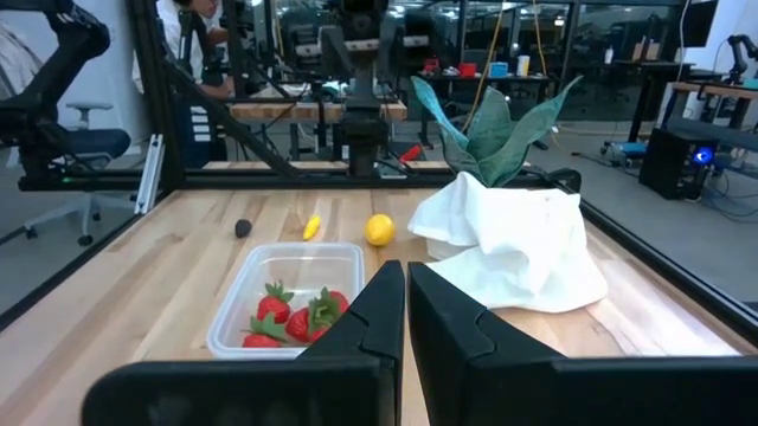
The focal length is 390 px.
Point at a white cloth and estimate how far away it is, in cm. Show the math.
Location: (506, 243)
Endpoints: (409, 228), (592, 261)
Span in the image = √((592 − 409)² + (261 − 228)²) = 186 px
True span ≈ 20.9 cm
Distance from the camera = focal length × true span ÷ span in the image = 390 × 20.9 ÷ 186 = 43.8 cm
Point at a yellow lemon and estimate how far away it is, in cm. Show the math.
Location: (380, 226)
Endpoints: (379, 214), (379, 245)
Span in the image = 245 − 214 = 31 px
True span ≈ 4.1 cm
Distance from the camera = focal length × true span ÷ span in the image = 390 × 4.1 ÷ 31 = 51.6 cm
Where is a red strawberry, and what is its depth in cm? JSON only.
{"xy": [296, 327], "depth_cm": 33.2}
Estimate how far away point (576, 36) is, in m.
4.193
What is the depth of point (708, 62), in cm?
320.2
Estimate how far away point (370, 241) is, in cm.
52.4
